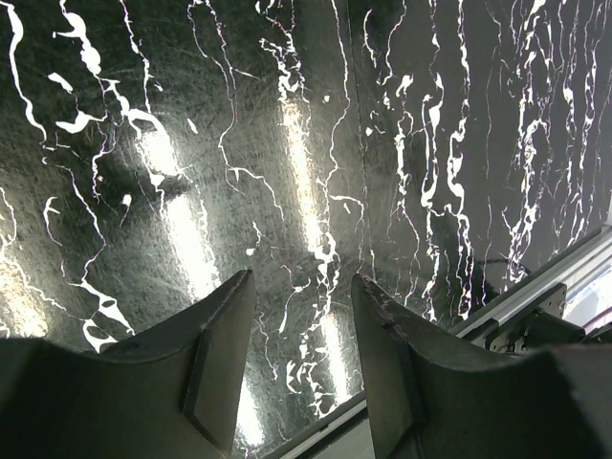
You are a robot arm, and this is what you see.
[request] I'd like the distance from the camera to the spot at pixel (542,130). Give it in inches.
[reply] 17.6 in
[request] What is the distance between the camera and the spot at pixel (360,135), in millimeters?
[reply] 301 mm
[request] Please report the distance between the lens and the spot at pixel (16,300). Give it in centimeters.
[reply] 20.2 cm
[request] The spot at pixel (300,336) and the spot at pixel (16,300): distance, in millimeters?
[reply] 201 mm
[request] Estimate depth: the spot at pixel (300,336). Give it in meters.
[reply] 0.320 m
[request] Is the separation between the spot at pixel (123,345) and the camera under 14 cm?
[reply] yes
